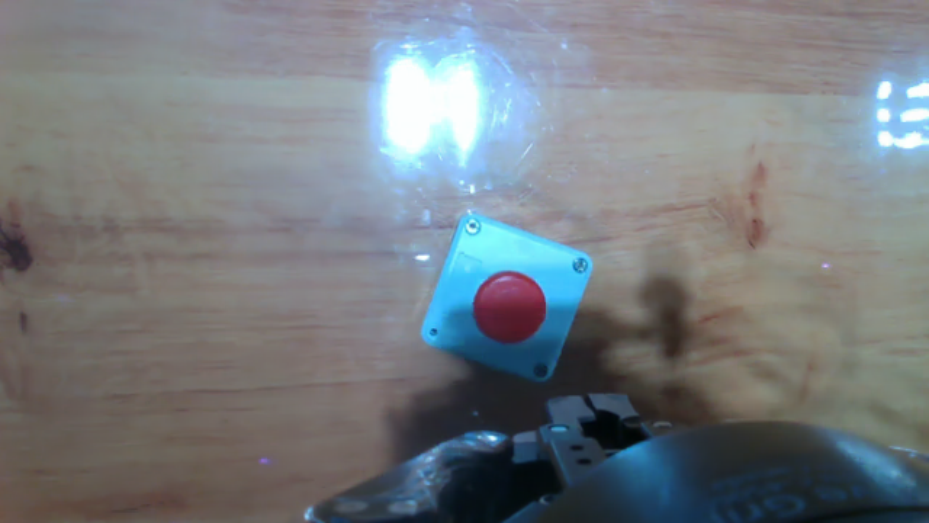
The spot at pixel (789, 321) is 0.0 cm above the table.
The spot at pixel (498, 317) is 8.9 cm above the table.
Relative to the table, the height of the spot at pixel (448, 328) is 6.9 cm.
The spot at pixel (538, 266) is 7.0 cm above the table.
